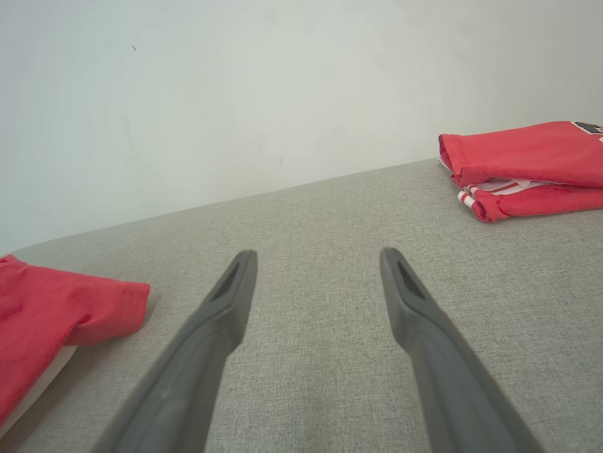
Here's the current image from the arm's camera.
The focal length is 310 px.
Prompt: Okay, how far behind the surface at (206, 238) does the surface at (54, 203) sit? In millimetres, please. Answer in JSON.
Response: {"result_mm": 368}

Prompt: Estimate how far the surface at (247, 78) lies from the surface at (353, 261) in the physical scene. In millimetres, please. Answer in JSON.
Response: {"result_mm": 453}

Prompt: Where along the depth axis is the surface at (247, 78), counting from the camera? In millimetres, please. Answer in JSON.
Response: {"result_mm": 578}

Prompt: In terms of depth, which comes first from the camera: the surface at (139, 180) or the surface at (353, 261)? Answer in JSON.
Response: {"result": "surface at (353, 261)"}

Prompt: The surface at (31, 40) is how far from the camera? In millimetres, please. Answer in JSON.
Response: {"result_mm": 582}

Prompt: i need the depth for the surface at (433, 56)
In millimetres, please. Answer in JSON.
Response: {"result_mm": 530}

